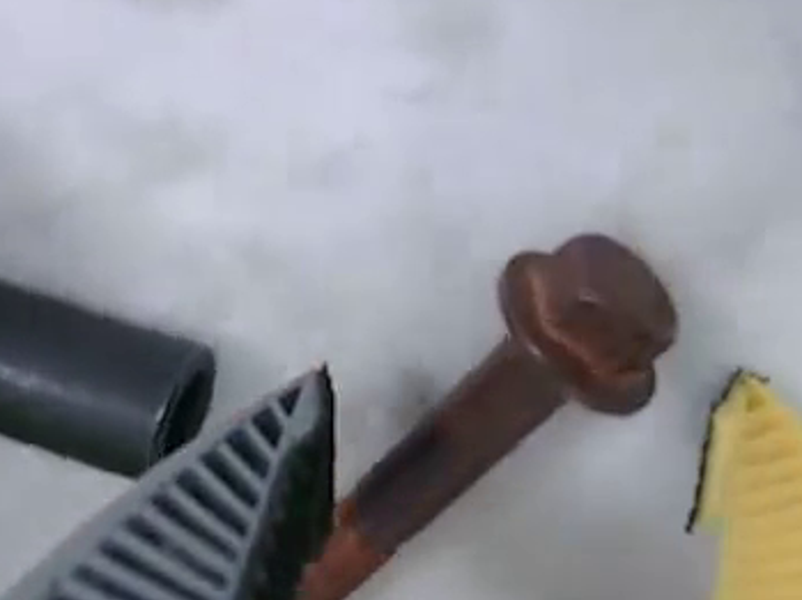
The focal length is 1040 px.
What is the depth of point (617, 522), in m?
0.149
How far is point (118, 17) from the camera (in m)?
0.138
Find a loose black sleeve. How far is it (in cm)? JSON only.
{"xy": [54, 371], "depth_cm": 14.2}
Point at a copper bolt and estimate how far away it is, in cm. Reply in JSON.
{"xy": [467, 442], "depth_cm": 13.4}
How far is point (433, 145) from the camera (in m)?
0.135
